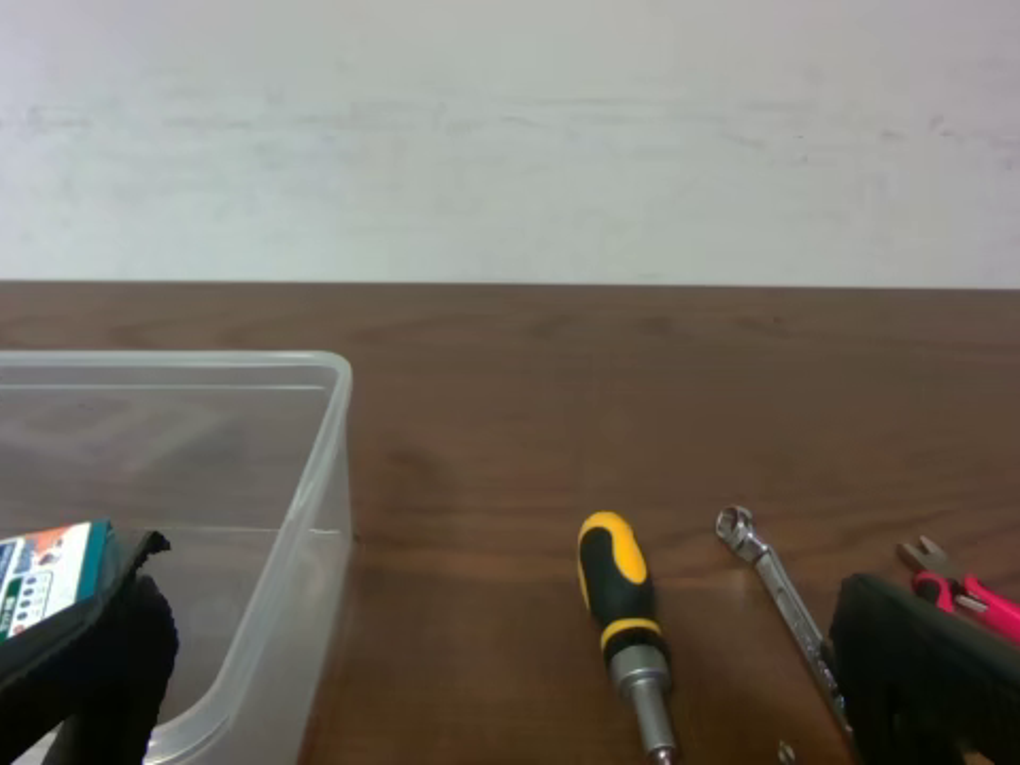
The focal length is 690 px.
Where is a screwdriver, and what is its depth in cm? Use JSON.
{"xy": [613, 566], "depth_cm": 28.8}
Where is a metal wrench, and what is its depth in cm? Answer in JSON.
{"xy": [736, 530], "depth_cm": 33.9}
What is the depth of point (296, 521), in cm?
21.1
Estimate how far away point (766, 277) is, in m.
0.602
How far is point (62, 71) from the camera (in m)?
0.547
